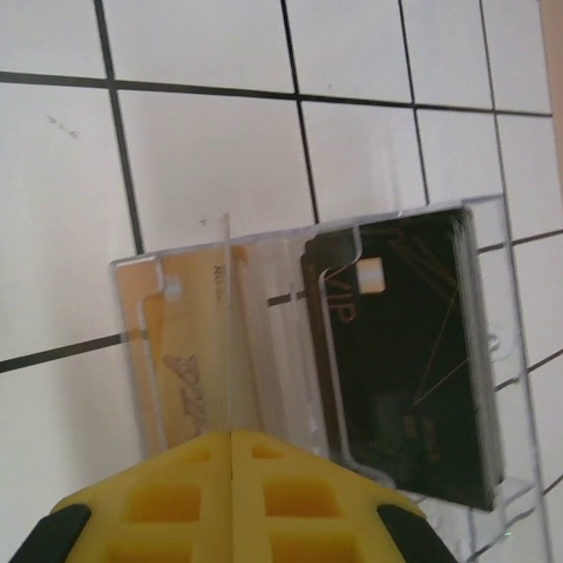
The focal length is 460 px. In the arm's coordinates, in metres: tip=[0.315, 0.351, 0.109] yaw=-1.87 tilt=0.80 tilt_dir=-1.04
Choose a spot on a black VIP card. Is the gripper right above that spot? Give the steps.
Black VIP card: at (394, 304)
Where the gripper would land: (83, 400)
Gap right in the image ≈ 0.074 m
Gap up in the image ≈ 0.032 m
Image right, in the arm's axes = (cos(yaw), sin(yaw)) = (cos(-1.87), sin(-1.87)) = (-0.295, -0.956)
Image up, in the arm's axes = (-sin(yaw), cos(yaw)) = (0.956, -0.295)
Move = gap right * image right + gap up * image up = 0.074 * (-0.295, -0.956) + 0.032 * (0.956, -0.295) = (0.009, -0.080) m
Target = tip + move = (0.315, 0.351) + (0.009, -0.080) = (0.324, 0.271) m
Distance to move = sqrt(0.009^2 + (-0.080)^2) = 0.081 m
Lined up (within 0.02 m)? 0.081 >= 0.02, so no
